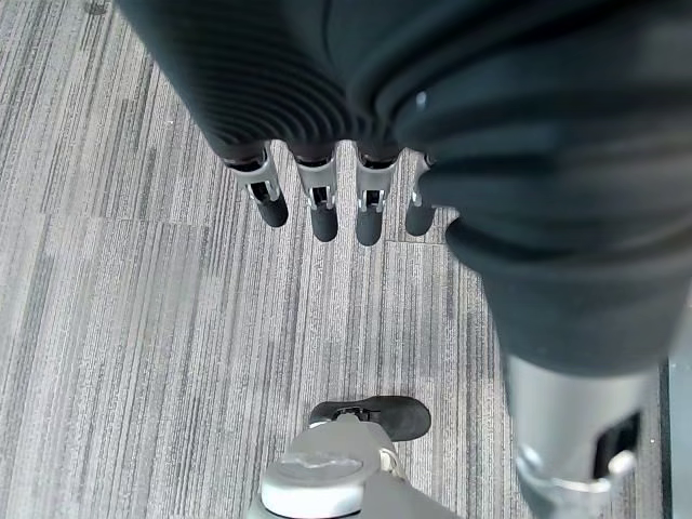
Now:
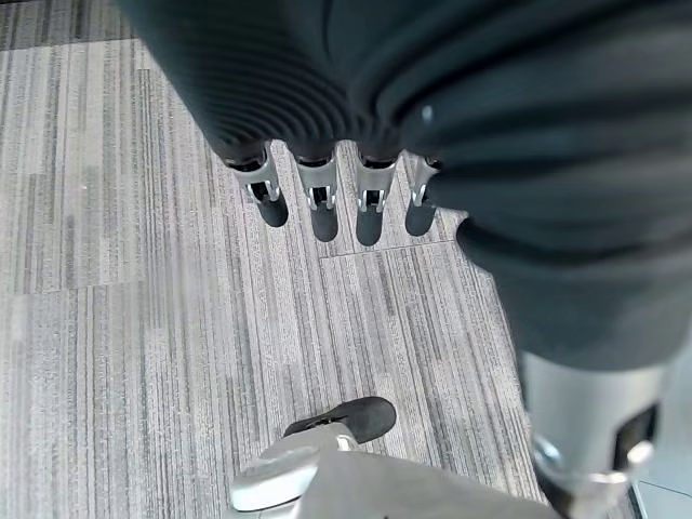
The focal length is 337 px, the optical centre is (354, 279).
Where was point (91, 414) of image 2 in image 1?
[140, 344]
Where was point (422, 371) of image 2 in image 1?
[469, 385]
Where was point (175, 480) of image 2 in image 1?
[203, 426]
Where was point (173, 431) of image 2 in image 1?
[210, 379]
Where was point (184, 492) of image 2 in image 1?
[208, 440]
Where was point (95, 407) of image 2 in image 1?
[145, 338]
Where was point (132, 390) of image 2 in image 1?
[180, 331]
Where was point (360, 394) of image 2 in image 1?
[397, 391]
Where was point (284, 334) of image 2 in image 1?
[333, 311]
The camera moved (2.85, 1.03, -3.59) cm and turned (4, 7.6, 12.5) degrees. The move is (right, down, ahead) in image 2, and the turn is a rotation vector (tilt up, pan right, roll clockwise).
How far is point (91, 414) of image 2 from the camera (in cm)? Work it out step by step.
In image 1: (140, 344)
Lens distortion: small
Corrected for the turn = (140, 344) rotated by (-4, -7.6, -12.5) degrees = (91, 432)
Shift in y = 432 - 414 = 18 px
Pixels from centre = 432 - 279 = 153 px
Depth = (focal length * move down - pixels from centre * move ahead) / shift = (337 * 1.03 - 153 * (-3.59)) / 18 = (347.11 - (-549.27)) / 18 = 896.38 / 18 = 49.8 cm
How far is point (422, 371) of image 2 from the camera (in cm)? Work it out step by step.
In image 1: (469, 385)
Lens distortion: small
Corrected for the turn = (469, 385) rotated by (-4, -7.6, -12.5) degrees = (445, 384)
Shift in x = 445 - 422 = 23 px
Pixels from centre = 445 - 354 = 91 px
Depth = (focal length * move right - pixels from centre * move ahead) / shift = (337 * 2.85 - 91 * (-3.59)) / 23 = (960.45 - (-326.69)) / 23 = 1287.14 / 23 = 56.0 cm
